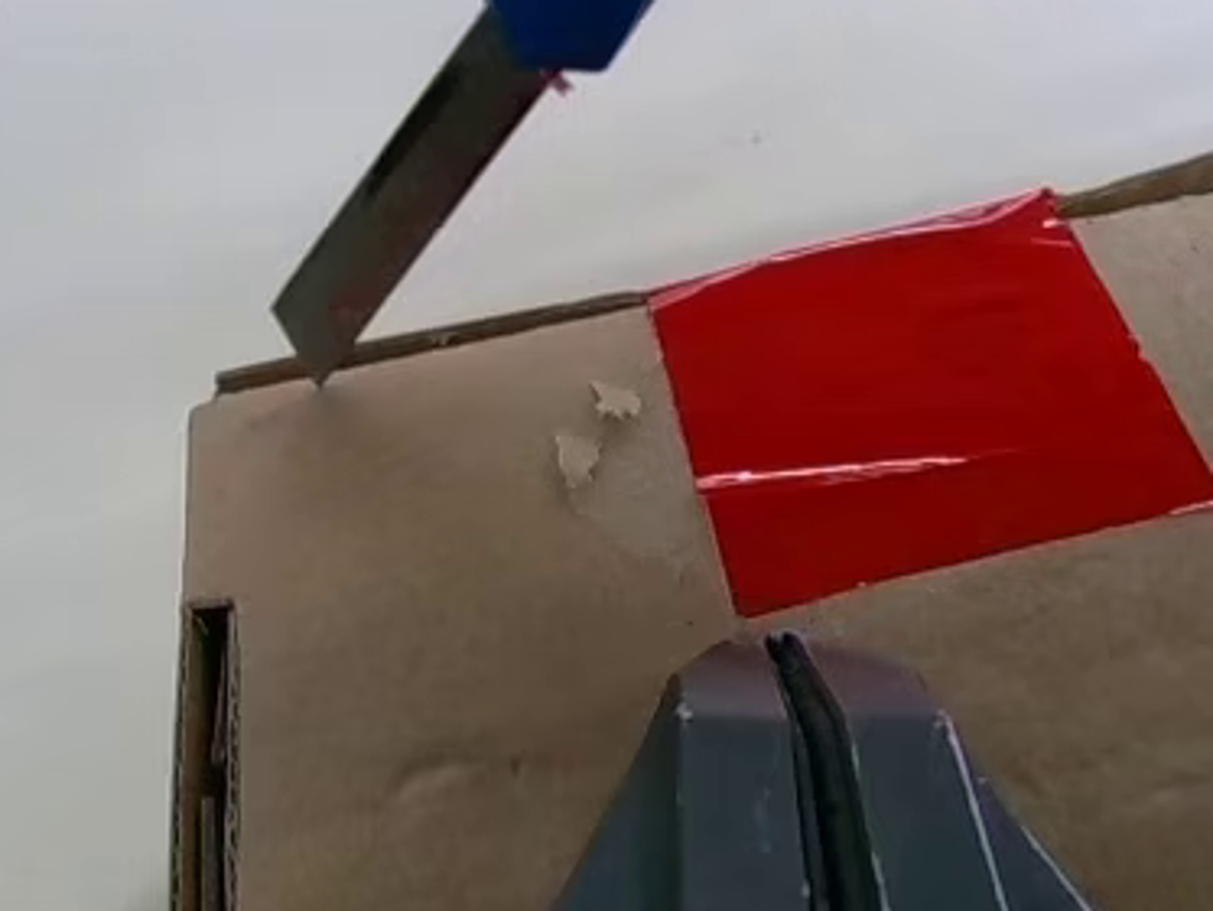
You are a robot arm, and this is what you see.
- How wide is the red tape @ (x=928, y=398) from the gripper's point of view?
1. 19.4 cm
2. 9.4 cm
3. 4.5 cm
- 3. 4.5 cm
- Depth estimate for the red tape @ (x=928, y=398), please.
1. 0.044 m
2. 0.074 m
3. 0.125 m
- 3. 0.125 m
